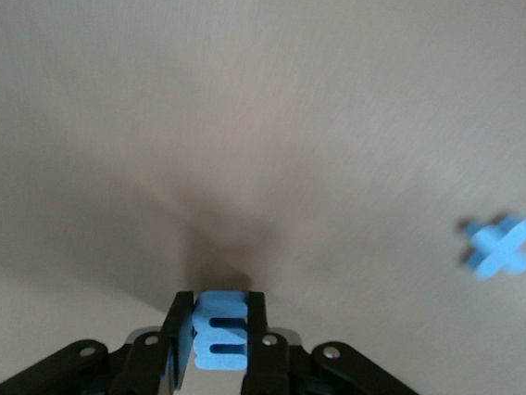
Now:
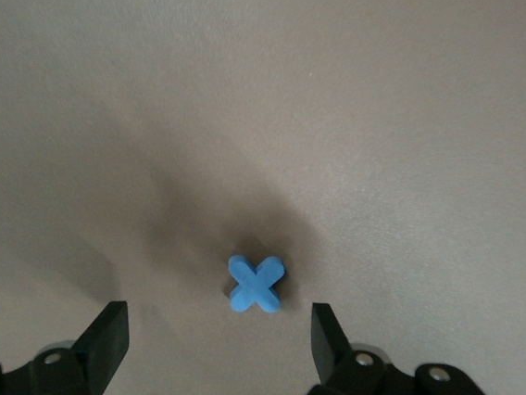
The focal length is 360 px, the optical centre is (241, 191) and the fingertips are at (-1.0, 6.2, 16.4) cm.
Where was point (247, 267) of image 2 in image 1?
[494, 234]
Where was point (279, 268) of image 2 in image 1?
out of view
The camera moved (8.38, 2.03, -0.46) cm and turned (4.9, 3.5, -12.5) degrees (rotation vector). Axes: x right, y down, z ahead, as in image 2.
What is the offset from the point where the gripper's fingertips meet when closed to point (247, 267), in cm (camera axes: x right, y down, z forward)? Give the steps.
Match in image 1: (494, 234)
Lens distortion: small
Corrected for the turn = (494, 234) rotated by (-4.9, -3.5, 12.5) degrees = (449, 314)
Disparity in x = 449 − 247 = 202 px
Pixels from centre = 449 − 241 = 208 px
Depth = (focal length × move right − pixels from centre × move ahead) ÷ disparity = (360 × 8.38 − 208 × (-0.46)) ÷ 202 = (3016.8 − (-95.68)) ÷ 202 = 3112.48 ÷ 202 = 15.4 cm
Right of the camera = (x − centre x) × depth ÷ focal length = (247 − 241) × 15.4 ÷ 360 = 0.3 cm
Down from the camera = (y − centre y) × depth ÷ focal length = (267 − 191) × 15.4 ÷ 360 = 3.3 cm
From the fingertips = (right, down, depth) − fingertips = (0.3, 3.3, 15.4) − (-1.0, 6.2, 16.4) = (1.3, -2.9, -1.0) cm
Between the fingers? no
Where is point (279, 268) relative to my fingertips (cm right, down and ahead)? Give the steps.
Match in image 1: out of view, so can't triangulate
Depth ≈ 15.8 cm
Right of the camera = (x − centre x) × depth ÷ focal length = (279 − 241) × 15.8 ÷ 360 = 1.7 cm
Down from the camera = (y − centre y) × depth ÷ focal length = (268 − 191) × 15.8 ÷ 360 = 3.4 cm
From the fingertips = (right, down, depth) − fingertips = (1.7, 3.4, 15.8) − (-1.0, 6.2, 16.4) = (2.7, -2.8, -0.6) cm
Between the fingers? no
